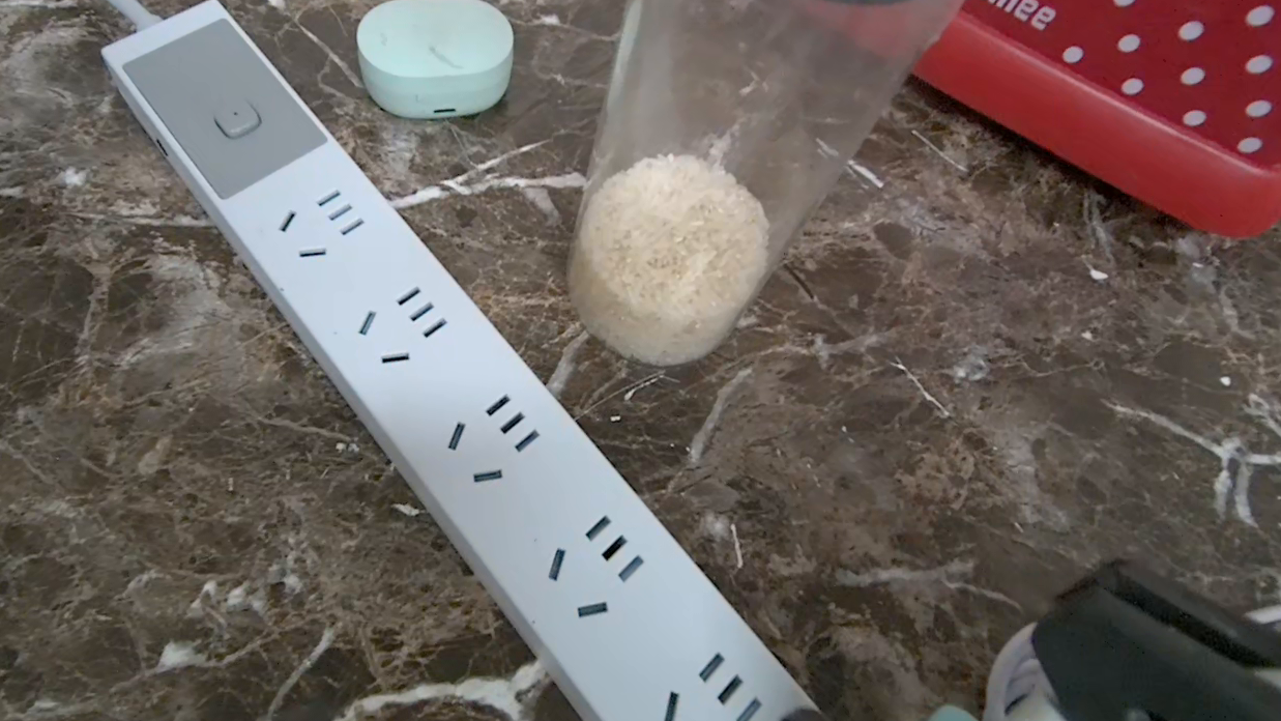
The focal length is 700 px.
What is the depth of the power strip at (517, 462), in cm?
18.5
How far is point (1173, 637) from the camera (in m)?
0.10
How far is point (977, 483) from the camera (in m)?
0.24
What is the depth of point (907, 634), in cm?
21.3
